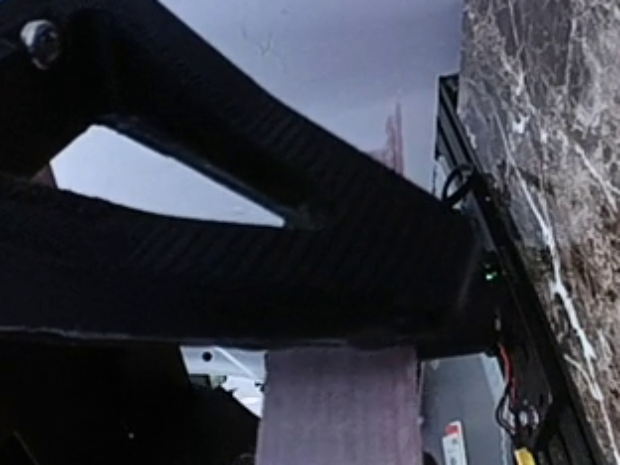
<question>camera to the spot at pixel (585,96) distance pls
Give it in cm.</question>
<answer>Approx. 28.6 cm</answer>
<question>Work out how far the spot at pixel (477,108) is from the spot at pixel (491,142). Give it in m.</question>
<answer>Approx. 0.036 m</answer>
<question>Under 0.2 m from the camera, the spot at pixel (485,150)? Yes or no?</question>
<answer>No</answer>
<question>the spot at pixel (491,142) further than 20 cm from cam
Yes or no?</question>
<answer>Yes</answer>
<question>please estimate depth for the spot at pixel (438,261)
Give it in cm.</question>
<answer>Approx. 7.0 cm</answer>
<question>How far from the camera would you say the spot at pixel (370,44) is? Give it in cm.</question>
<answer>Approx. 52.9 cm</answer>
